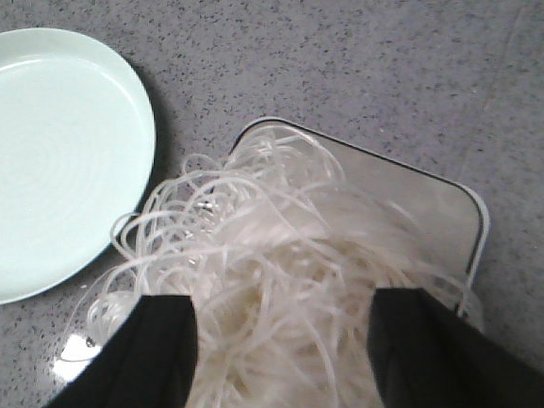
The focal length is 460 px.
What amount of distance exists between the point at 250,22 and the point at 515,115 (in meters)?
0.189

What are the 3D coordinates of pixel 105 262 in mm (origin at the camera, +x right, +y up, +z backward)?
(-100, -35, -279)

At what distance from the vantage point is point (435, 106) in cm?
30.1

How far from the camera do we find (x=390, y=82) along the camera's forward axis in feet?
1.016

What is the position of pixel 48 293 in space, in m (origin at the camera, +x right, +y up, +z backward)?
(-0.132, -0.053, -0.278)

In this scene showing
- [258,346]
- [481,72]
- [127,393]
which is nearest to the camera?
[127,393]

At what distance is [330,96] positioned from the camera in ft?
1.013

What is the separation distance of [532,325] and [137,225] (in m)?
0.231

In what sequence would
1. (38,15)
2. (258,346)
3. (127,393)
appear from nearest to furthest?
(127,393), (258,346), (38,15)

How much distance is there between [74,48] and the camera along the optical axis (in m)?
0.319

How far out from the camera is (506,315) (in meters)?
0.258

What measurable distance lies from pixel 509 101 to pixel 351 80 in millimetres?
101

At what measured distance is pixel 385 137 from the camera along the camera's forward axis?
296mm

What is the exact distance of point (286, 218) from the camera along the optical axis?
0.186 m

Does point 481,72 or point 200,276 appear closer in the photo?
point 200,276

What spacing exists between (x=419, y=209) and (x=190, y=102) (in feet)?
0.545

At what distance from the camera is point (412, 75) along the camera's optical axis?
310 mm

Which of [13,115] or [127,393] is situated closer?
[127,393]

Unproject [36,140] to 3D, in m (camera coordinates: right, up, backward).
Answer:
(-0.155, 0.042, -0.307)

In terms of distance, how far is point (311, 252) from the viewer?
0.180 metres

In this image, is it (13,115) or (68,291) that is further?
(13,115)

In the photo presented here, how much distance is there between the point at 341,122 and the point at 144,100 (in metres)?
0.126

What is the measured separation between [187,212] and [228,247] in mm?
70
